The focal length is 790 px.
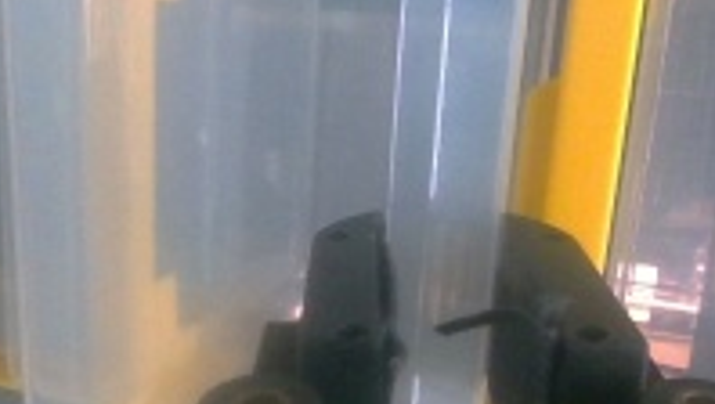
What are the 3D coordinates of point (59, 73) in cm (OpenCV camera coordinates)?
(-5.7, -2.4, 15.1)

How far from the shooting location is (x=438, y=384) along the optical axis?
10.0 centimetres

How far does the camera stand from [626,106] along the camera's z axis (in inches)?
5.29

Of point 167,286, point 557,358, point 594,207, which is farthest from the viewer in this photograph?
point 167,286

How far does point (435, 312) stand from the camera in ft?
0.318

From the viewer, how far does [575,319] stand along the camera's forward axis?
8.1 centimetres

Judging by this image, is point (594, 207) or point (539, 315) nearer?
point (539, 315)

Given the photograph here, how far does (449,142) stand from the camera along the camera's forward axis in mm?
93

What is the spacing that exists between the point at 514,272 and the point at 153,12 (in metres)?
0.108

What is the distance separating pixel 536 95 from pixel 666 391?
75 millimetres

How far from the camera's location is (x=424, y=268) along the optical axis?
96mm

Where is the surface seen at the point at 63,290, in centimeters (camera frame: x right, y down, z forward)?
(-6.1, 1.9, 16.3)

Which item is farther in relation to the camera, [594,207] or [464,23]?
[594,207]

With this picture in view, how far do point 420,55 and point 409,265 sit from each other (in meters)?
0.025

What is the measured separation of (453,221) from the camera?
0.095m

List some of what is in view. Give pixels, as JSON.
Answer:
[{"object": "clear drawer", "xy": [265, 171]}]

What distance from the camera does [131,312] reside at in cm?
17.3
